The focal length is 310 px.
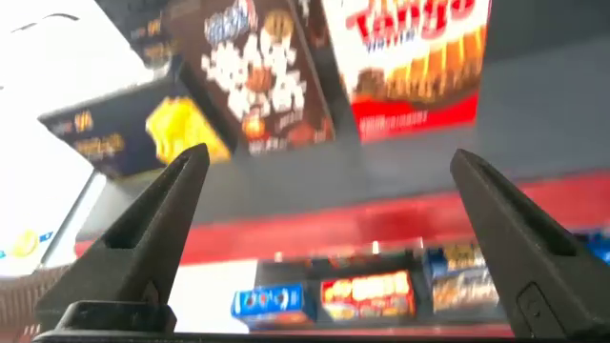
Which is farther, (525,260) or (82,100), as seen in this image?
(82,100)

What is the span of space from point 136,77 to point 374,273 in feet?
1.691

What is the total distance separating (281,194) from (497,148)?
6.94 inches

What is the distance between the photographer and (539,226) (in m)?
0.084

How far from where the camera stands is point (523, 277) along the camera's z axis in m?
0.081

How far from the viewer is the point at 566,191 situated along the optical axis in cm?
21.4

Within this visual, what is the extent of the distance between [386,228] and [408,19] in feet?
0.486

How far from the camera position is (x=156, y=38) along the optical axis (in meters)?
0.409

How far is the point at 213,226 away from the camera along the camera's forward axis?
278 millimetres

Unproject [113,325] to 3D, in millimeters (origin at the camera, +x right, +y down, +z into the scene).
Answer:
(-38, 30, 62)

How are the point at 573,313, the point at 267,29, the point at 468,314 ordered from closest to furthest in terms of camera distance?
1. the point at 573,313
2. the point at 267,29
3. the point at 468,314

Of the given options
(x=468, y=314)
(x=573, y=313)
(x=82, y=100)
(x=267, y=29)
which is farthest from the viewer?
(x=468, y=314)

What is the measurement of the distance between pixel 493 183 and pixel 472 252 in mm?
405

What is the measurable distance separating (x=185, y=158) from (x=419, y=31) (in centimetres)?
17.4

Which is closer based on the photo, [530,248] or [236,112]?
[530,248]

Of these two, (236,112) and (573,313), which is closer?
(573,313)

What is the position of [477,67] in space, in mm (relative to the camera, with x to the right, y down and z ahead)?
(123, -77, 224)

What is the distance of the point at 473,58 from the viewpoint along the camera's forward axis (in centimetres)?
21.9

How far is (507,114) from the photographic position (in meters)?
0.258

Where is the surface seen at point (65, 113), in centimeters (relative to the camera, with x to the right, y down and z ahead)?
(-21.8, -5.5, 28.4)

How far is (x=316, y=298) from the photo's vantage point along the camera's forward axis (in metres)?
0.594

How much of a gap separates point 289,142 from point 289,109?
41mm

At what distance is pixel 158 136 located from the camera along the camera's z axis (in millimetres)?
311
